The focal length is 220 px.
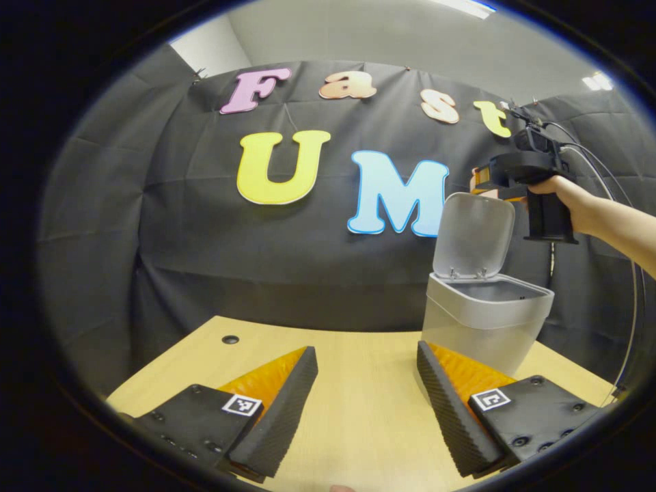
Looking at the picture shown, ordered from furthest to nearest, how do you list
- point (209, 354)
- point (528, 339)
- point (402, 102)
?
point (402, 102), point (209, 354), point (528, 339)

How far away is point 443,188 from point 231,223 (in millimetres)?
801

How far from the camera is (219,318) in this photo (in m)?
0.790

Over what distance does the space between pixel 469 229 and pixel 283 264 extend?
0.590 m

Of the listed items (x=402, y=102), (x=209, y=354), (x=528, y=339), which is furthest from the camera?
(x=402, y=102)

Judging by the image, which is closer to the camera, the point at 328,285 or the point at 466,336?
the point at 466,336

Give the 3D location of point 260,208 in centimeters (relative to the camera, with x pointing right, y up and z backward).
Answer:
(-24.5, 15.3, -74.5)

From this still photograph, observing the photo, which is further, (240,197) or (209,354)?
(240,197)

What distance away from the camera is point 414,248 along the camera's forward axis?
0.728m

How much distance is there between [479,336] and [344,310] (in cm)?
54.1

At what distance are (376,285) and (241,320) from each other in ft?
1.823

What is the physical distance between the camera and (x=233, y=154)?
0.743 m

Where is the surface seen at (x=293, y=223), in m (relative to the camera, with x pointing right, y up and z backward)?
(-0.120, 0.087, -0.745)

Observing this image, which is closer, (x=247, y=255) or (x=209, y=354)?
(x=209, y=354)

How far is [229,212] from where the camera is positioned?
75.2 cm

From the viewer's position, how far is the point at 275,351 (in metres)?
0.590

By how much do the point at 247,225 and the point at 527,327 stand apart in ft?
2.829

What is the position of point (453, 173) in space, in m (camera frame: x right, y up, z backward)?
(0.484, 0.335, -0.719)

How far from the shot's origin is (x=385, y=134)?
0.721 metres

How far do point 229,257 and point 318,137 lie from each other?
59.9 cm

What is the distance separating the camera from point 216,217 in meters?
0.755

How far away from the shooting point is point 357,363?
1.768 feet

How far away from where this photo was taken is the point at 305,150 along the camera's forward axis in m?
0.729
